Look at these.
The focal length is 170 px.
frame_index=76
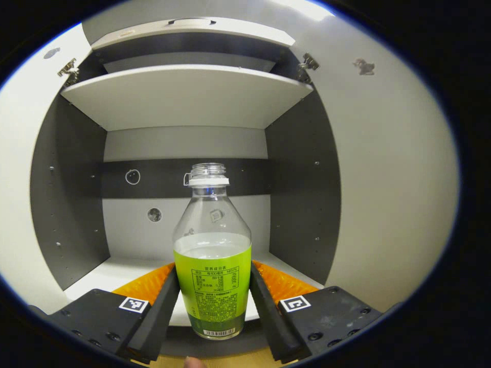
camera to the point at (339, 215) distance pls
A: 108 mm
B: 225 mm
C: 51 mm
B: 225 mm

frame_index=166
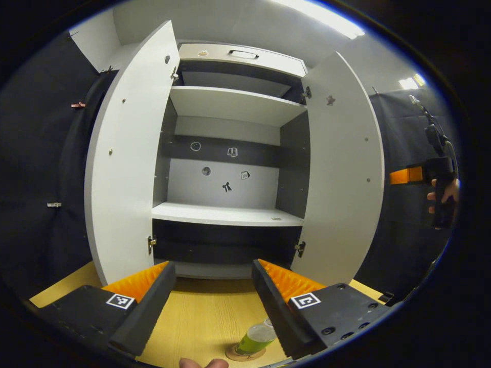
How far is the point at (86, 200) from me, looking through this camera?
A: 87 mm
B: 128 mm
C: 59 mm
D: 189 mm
B: 128 mm

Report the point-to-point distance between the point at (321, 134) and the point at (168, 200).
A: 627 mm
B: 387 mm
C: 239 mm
A: 627 mm

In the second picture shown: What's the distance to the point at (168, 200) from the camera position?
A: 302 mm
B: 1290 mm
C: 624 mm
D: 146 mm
C: 624 mm

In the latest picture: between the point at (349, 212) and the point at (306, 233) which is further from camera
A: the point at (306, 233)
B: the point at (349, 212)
A: the point at (306, 233)

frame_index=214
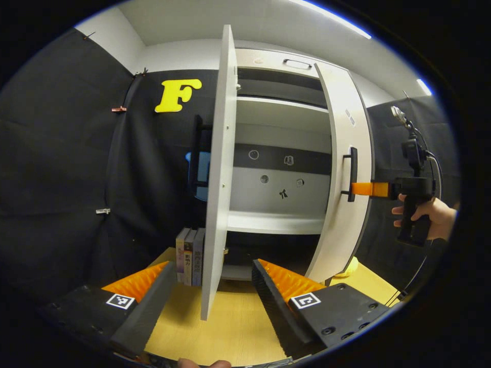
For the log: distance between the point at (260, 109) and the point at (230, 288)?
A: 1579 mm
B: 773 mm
B: 773 mm

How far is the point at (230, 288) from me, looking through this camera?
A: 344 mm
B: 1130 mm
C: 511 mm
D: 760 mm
C: 511 mm

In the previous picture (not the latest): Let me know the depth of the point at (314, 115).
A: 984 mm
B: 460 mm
B: 460 mm

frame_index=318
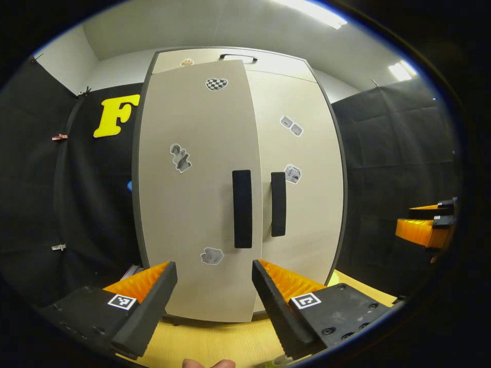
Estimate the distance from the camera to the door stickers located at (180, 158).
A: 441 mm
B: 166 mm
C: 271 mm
C: 271 mm

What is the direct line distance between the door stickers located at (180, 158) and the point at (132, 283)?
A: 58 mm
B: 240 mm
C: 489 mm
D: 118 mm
B: 240 mm

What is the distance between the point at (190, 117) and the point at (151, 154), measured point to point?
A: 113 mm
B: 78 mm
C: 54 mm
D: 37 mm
A: 113 mm

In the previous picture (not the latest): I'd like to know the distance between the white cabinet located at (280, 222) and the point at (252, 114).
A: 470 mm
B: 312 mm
A: 470 mm

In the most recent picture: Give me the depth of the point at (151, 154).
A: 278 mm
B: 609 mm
A: 278 mm

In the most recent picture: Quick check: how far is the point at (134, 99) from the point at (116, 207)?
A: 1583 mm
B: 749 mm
B: 749 mm

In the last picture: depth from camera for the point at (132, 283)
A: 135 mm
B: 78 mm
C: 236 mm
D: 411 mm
B: 78 mm

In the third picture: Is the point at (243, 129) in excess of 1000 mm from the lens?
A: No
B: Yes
A: No

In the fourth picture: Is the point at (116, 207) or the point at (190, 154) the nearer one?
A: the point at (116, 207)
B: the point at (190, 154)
B: the point at (190, 154)

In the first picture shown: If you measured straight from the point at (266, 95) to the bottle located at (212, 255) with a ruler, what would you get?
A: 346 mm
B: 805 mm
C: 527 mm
A: 346 mm

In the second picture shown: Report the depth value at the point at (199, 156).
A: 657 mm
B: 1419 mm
A: 657 mm

